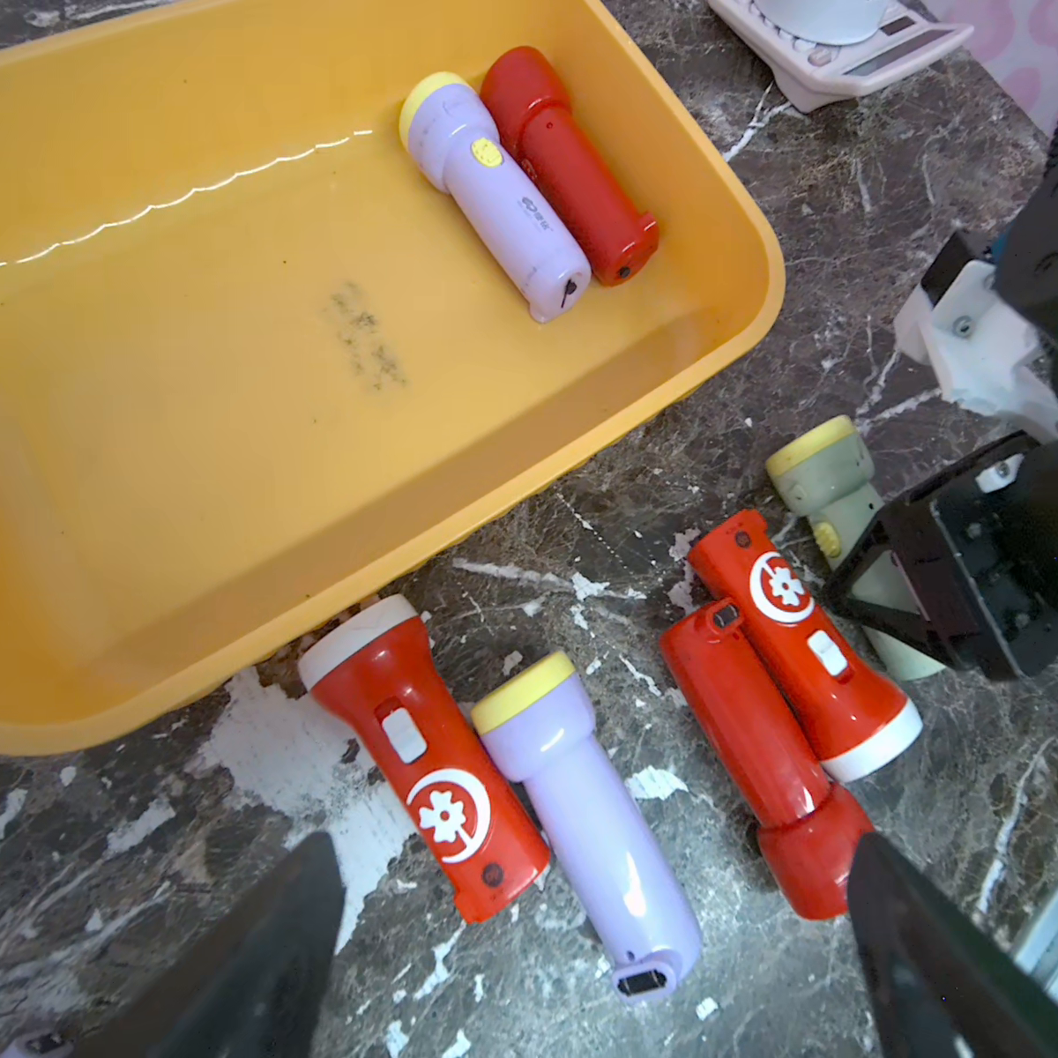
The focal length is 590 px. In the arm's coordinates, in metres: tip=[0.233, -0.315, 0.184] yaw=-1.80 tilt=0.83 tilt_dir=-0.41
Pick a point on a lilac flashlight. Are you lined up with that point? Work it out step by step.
Lilac flashlight: at (591, 826)
Going straight down, the gripper lands at: (524, 796)
Gap right in the image ≈ 0.025 m
Gap up in the image ≈ -0.011 m
Image right, in the arm's axes = (cos(yaw), sin(yaw)) = (cos(-1.80), sin(-1.80)) = (-0.227, -0.974)
Image up, in the arm's axes = (-sin(yaw), cos(yaw)) = (0.974, -0.227)
Move = gap right × image right + gap up × image up = 0.025 × (-0.227, -0.974) + (-0.011) × (0.974, -0.227) = (-0.016, -0.022) m
Target = tip + move = (0.233, -0.315) + (-0.016, -0.022) = (0.217, -0.337) m
Distance to move = √((-0.016)² + (-0.022)²) = 0.027 m
Lined up (within 0.02 m)? 0.027 ≥ 0.02, so no
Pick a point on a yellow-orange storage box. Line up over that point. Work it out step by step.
Yellow-orange storage box: at (763, 274)
Going straight down, the gripper lands at: (524, 796)
Gap right in the image ≈ 0.096 m
Gap up in the image ≈ 0.206 m
Image right, in the arm's axes = (cos(yaw), sin(yaw)) = (cos(-1.80), sin(-1.80)) = (-0.227, -0.974)
Image up, in the arm's axes = (-sin(yaw), cos(yaw)) = (0.974, -0.227)
Move = gap right × image right + gap up × image up = 0.096 × (-0.227, -0.974) + 0.206 × (0.974, -0.227) = (0.179, -0.140) m
Target = tip + move = (0.233, -0.315) + (0.179, -0.140) = (0.412, -0.455) m
Distance to move = √(0.179² + (-0.140)²) = 0.227 m
Lined up before moving (within 0.02 m)? 0.227 ≥ 0.02, so no
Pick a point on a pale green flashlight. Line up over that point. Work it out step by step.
Pale green flashlight: at (824, 477)
Going straight down, the gripper lands at: (524, 796)
Gap right in the image ≈ 0.139 m
Gap up in the image ≈ 0.132 m
Image right, in the arm's axes = (cos(yaw), sin(yaw)) = (cos(-1.80), sin(-1.80)) = (-0.227, -0.974)
Image up, in the arm's axes = (-sin(yaw), cos(yaw)) = (0.974, -0.227)
Move = gap right × image right + gap up × image up = 0.139 × (-0.227, -0.974) + 0.132 × (0.974, -0.227) = (0.097, -0.165) m
Target = tip + move = (0.233, -0.315) + (0.097, -0.165) = (0.330, -0.480) m
Distance to move = √(0.097² + (-0.165)²) = 0.191 m
Lined up before moving (within 0.02 m)? 0.191 ≥ 0.02, so no
